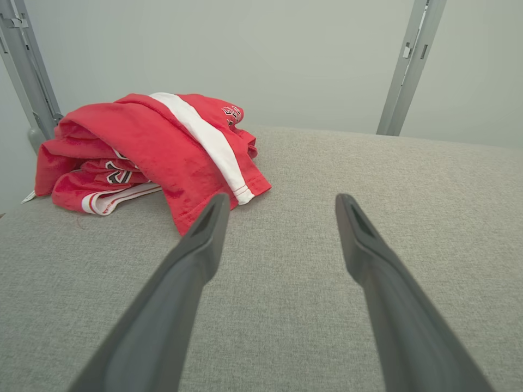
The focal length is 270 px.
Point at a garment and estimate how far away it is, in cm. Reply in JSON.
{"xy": [141, 145], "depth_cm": 24.4}
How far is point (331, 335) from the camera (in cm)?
19.4
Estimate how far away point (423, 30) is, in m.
0.660
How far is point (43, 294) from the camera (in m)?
0.202
